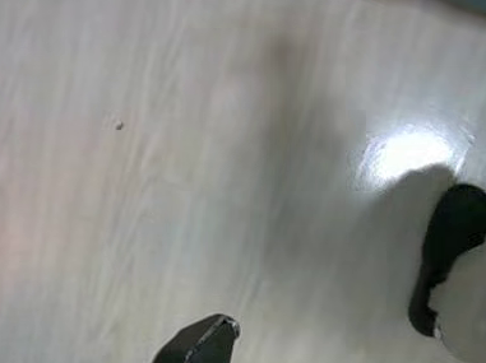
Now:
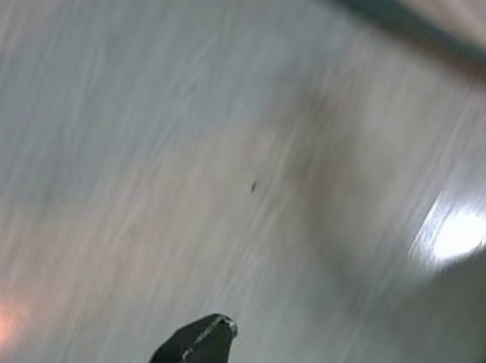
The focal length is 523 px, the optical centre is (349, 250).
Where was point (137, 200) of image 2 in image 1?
[0, 161]
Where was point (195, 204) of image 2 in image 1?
[64, 155]
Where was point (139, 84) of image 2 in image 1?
out of view
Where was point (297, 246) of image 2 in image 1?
[179, 183]
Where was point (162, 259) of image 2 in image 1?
[40, 219]
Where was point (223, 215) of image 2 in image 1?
[96, 163]
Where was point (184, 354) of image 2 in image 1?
on the gripper
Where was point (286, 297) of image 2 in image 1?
[177, 239]
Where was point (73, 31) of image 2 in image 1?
out of view
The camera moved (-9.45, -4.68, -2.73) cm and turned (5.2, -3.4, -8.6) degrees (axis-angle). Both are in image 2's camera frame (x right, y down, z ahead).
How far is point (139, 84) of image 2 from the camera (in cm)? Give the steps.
Match in image 1: out of view, so can't triangulate
Estimated depth ≈ 73.7 cm
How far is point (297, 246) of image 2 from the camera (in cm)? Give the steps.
Match in image 1: (179, 183)
Lens distortion: small
With the camera's turn undone = (179, 183) rotated by (-5.2, 3.4, 8.6) degrees = (222, 210)
Parallax in x = 222 − 297 = -75 px
Pixels from centre = 222 − 349 = -127 px
Depth = (focal length × move right − pixels from centre × move ahead) ÷ parallax = (523 × (-9.45) − (-127) × (-2.73)) ÷ (-75) = (-4942.35 − 346.71) ÷ (-75) = -5289.06 ÷ (-75) = 70.5 cm
